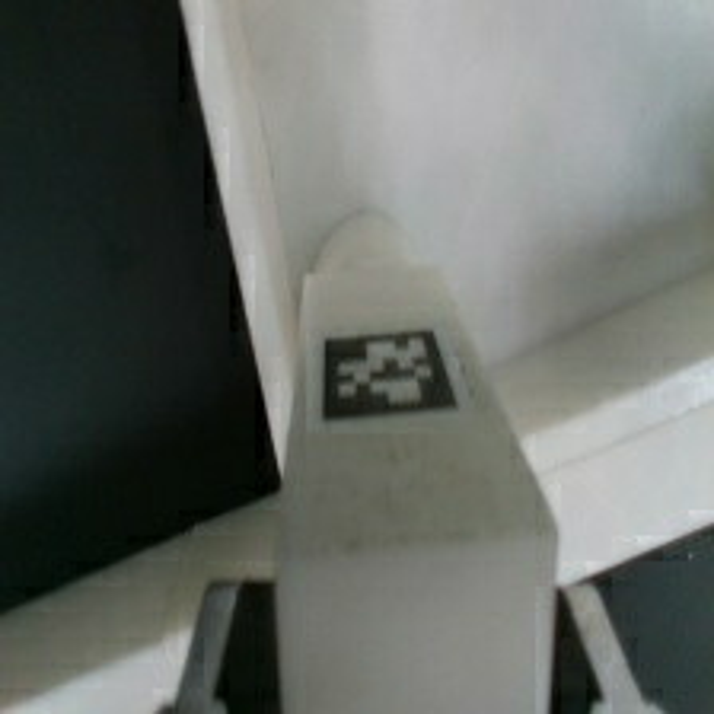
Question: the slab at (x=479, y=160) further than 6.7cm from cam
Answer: Yep

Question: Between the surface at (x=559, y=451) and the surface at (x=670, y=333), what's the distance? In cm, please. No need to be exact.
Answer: 4

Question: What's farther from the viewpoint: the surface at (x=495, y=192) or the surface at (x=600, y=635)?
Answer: surface at (x=495, y=192)

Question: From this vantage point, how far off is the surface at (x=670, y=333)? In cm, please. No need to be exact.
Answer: 13

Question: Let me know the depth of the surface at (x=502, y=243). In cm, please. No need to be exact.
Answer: 14

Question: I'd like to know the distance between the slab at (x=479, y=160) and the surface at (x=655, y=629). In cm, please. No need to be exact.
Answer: 11

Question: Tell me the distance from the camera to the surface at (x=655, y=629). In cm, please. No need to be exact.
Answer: 17

